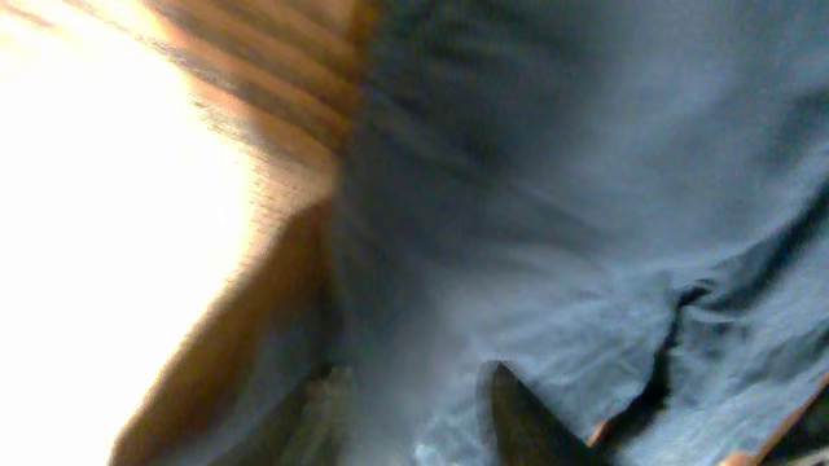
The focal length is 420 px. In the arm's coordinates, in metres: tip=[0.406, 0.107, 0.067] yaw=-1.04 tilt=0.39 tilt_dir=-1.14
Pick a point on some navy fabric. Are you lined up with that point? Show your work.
Navy fabric: pixel (586, 175)
Going straight down, the gripper lands at: (337, 231)
Error right in the image ≈ 0.113 m
Error up in the image ≈ 0.009 m
Image right, in the arm's axes = (cos(yaw), sin(yaw)) = (cos(-1.04), sin(-1.04)) = (0.506, -0.862)
Image up, in the arm's axes = (-sin(yaw), cos(yaw)) = (0.862, 0.506)
Move = error right * image right + error up * image up = 0.113 * (0.506, -0.862) + 0.009 * (0.862, 0.506) = (0.065, -0.093) m
Target = tip + move = (0.406, 0.107) + (0.065, -0.093) = (0.471, 0.014) m
Length of the move = sqrt(0.065^2 + (-0.093)^2) = 0.113 m
Lined up (within 0.02 m)? 0.113 >= 0.02, so no
